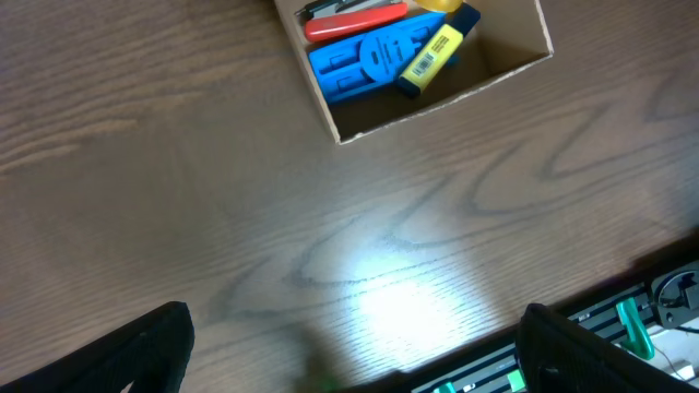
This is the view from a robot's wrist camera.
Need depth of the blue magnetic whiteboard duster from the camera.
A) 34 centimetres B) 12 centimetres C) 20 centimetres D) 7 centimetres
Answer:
A) 34 centimetres
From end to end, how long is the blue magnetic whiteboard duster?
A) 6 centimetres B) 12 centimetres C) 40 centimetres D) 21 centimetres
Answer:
B) 12 centimetres
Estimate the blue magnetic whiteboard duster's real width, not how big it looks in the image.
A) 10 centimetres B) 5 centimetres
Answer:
B) 5 centimetres
